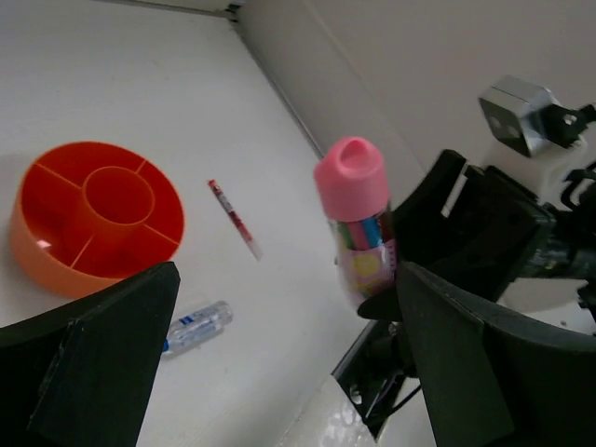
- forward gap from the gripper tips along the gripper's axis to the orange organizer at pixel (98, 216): 12.3 cm.
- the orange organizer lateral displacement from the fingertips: Left: 16.7 cm.
